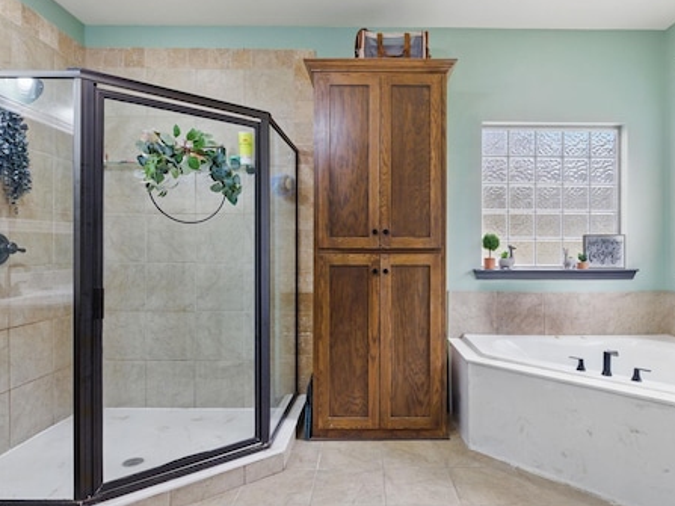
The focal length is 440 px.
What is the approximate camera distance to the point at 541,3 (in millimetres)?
2564

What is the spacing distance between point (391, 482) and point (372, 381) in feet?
1.83

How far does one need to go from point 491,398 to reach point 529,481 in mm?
407

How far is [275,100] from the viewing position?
9.75 feet

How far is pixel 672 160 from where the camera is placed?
9.03 feet

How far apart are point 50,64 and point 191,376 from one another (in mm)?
2024

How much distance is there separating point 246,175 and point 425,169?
0.96 metres

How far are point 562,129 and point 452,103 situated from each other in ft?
2.60

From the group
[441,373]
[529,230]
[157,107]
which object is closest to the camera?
[157,107]

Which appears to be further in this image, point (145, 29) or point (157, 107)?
point (145, 29)

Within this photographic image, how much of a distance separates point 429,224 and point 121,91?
1.58 metres

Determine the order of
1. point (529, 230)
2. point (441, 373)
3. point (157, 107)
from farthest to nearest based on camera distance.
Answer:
point (529, 230) > point (441, 373) > point (157, 107)

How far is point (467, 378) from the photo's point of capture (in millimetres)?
2349

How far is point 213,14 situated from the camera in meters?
2.87

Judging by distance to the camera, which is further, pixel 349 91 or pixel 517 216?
pixel 517 216

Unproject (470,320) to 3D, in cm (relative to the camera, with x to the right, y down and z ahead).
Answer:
(89, 45, 287)

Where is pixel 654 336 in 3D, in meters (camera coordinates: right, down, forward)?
(2.09, 0.55, 2.75)

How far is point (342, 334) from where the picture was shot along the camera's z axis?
2492 millimetres

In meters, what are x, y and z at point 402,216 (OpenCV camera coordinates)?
(0.37, -0.20, 2.46)

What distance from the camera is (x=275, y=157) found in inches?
97.6

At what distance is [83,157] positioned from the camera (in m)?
1.79

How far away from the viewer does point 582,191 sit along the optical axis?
2936 mm
